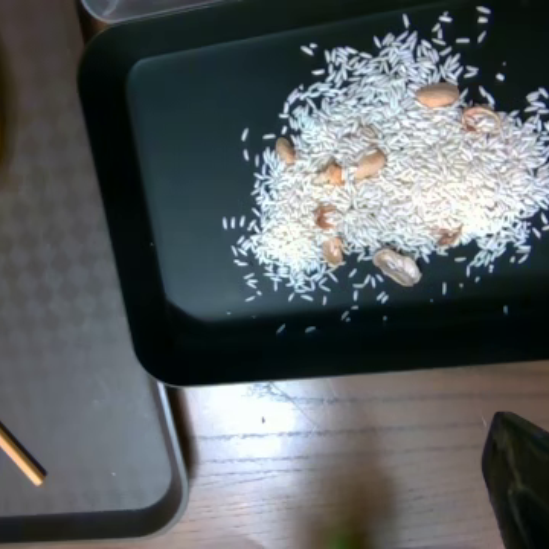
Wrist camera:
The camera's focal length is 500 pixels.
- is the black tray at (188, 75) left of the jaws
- Yes
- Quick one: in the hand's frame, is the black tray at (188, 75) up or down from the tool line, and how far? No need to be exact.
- 0.06 meters up
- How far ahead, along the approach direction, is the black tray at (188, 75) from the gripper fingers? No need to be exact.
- 0.21 meters
